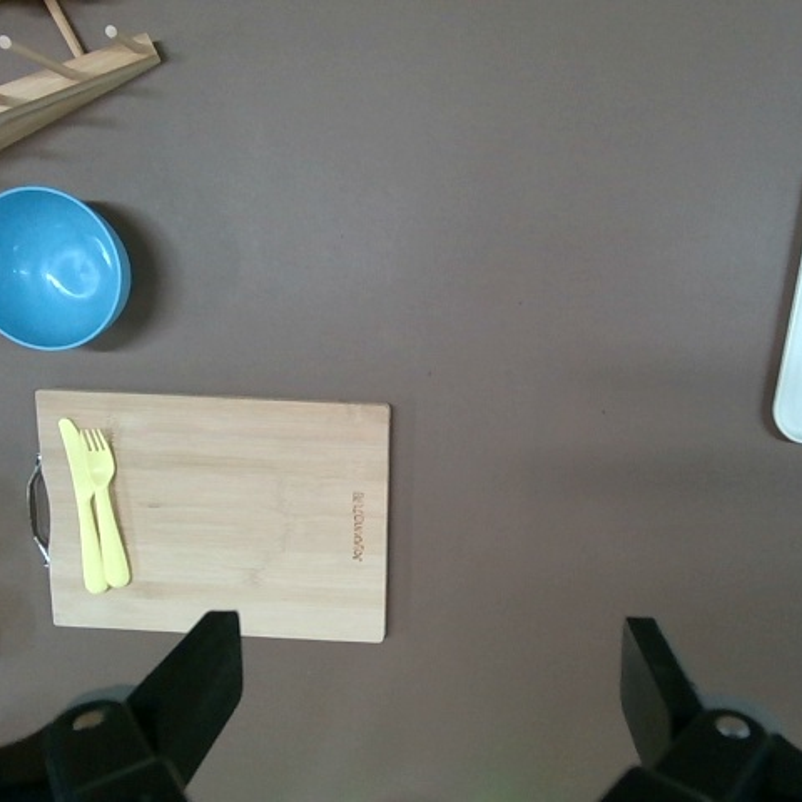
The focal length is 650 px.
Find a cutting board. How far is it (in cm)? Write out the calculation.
Pixel: (251, 500)
Edges: (49, 509), (386, 523)
Size in the image = sqrt((386 - 49)**2 + (523 - 509)**2) = 337 px
True size ~ 32.5 cm
Distance from the camera = focal length * true size / size in the image = 650 * 32.5 / 337 = 62.7 cm
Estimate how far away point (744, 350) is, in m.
0.601
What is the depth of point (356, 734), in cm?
66.8
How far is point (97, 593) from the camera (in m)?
0.632
